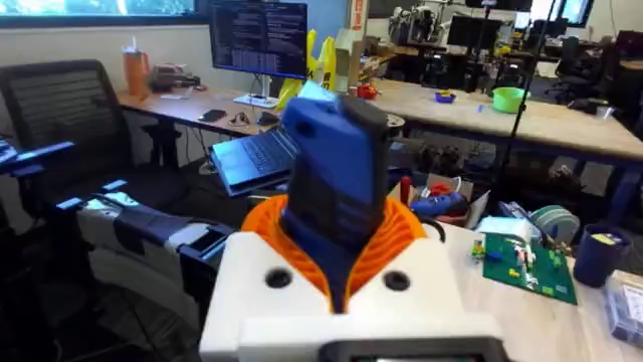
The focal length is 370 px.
Seen from the camera, the surface at column 235, row 153 lies at a depth of 1.18 m.
Measured from the camera, the surface at column 219, row 141 is 3.13 m away.
In this image, the depth of the surface at column 205, row 171 is roughly 3.05 m.
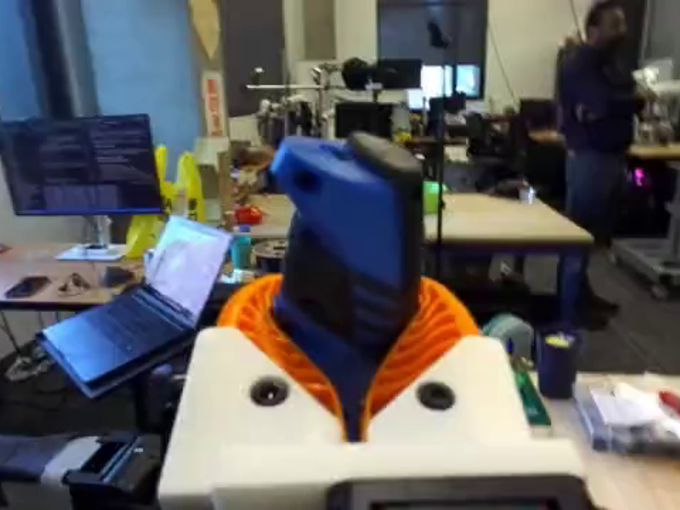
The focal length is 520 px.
Seen from the camera, the surface at column 517, row 207 lies at a depth of 2.74 m.
Measured from the camera, the surface at column 560, row 238 is 2.21 m away.
In this image, the depth of the surface at column 531, row 251 is roughly 2.23 m.
